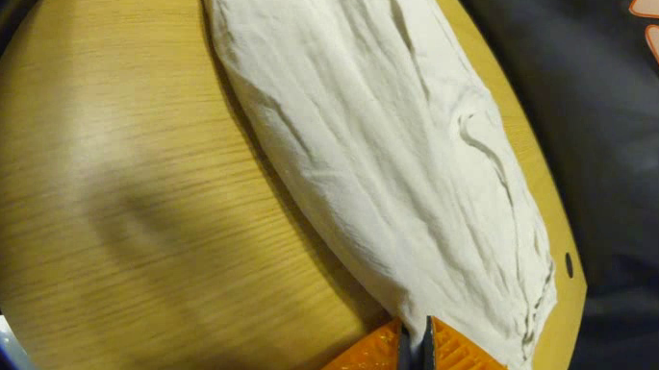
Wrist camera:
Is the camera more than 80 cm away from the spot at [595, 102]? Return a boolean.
false
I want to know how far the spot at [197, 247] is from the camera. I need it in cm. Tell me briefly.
The spot at [197, 247] is at a depth of 9.9 cm.
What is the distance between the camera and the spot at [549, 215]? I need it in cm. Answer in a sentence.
Seen from the camera, the spot at [549, 215] lies at a depth of 44.4 cm.
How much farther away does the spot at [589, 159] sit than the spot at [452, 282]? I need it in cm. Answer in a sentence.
The additional distance from the camera to the spot at [589, 159], beyond the spot at [452, 282], is 34.3 cm.
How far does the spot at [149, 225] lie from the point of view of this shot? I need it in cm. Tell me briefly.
The depth of the spot at [149, 225] is 9.1 cm.
